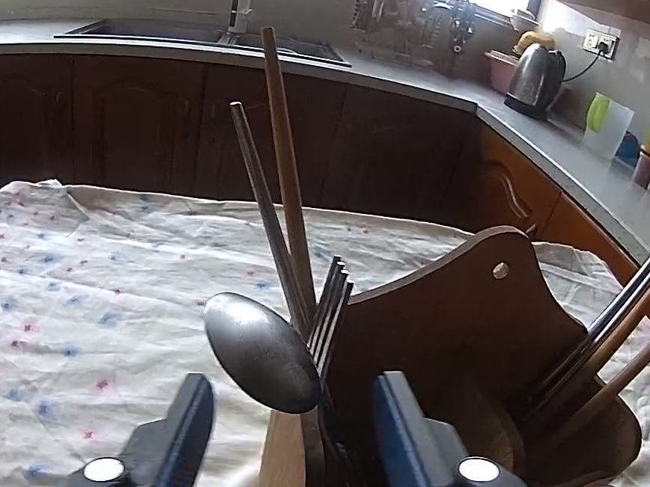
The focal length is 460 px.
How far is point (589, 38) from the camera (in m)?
1.281
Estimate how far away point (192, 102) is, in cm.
110.2
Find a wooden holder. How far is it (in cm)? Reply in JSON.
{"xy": [475, 328], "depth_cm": 16.8}
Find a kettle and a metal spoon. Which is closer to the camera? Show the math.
Kettle: at (538, 77), depth ≈ 112.9 cm
Metal spoon: at (259, 348), depth ≈ 10.1 cm
Comparison: 10.1 < 112.9
Closer: metal spoon
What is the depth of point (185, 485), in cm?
8.5
